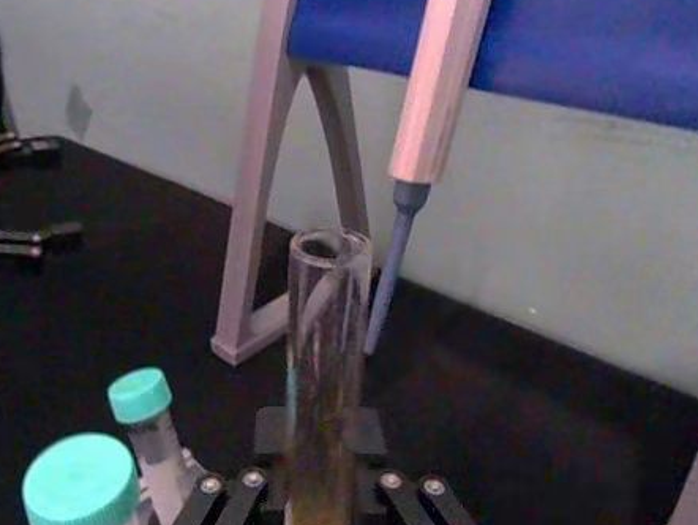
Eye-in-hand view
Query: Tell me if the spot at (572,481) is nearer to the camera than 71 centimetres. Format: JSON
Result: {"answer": true}
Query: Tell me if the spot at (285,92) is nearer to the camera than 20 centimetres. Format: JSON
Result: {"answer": false}
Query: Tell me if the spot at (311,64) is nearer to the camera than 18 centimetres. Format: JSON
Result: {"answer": false}
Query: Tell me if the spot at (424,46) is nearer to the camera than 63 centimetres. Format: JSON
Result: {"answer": true}
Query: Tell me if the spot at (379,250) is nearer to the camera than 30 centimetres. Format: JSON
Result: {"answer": false}
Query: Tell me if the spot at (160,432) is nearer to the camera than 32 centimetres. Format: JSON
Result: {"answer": true}
